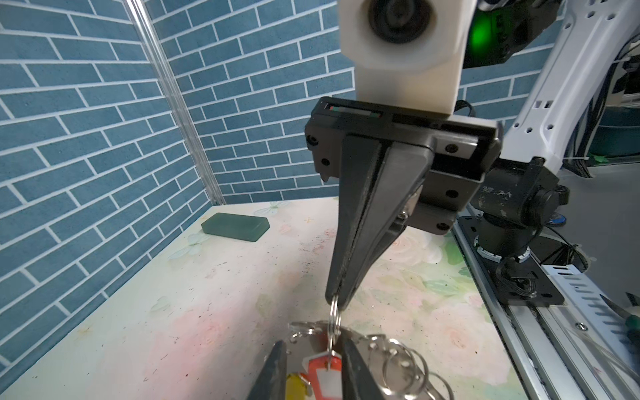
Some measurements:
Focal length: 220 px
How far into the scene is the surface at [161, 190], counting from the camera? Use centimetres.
64.1 centimetres
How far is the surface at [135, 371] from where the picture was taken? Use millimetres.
333 millimetres
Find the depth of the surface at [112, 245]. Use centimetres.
51.7 centimetres
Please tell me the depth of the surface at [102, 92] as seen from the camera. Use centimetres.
51.2 centimetres
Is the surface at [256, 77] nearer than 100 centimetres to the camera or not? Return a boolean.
true
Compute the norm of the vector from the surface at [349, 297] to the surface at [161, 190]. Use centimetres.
70.2 centimetres
